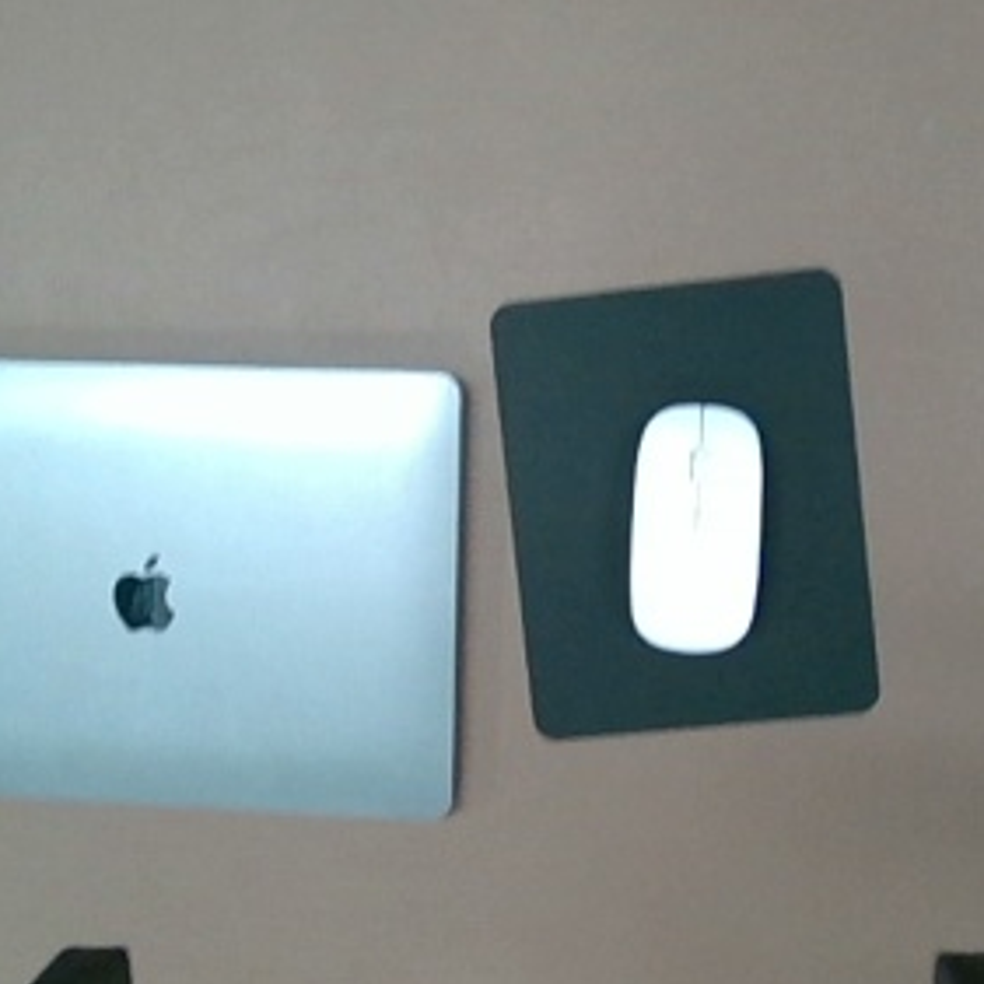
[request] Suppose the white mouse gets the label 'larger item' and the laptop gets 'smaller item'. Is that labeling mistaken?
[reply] yes
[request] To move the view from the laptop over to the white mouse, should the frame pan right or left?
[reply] right
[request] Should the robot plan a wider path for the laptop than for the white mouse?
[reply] yes
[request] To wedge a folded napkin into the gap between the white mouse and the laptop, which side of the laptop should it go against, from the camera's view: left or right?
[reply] right
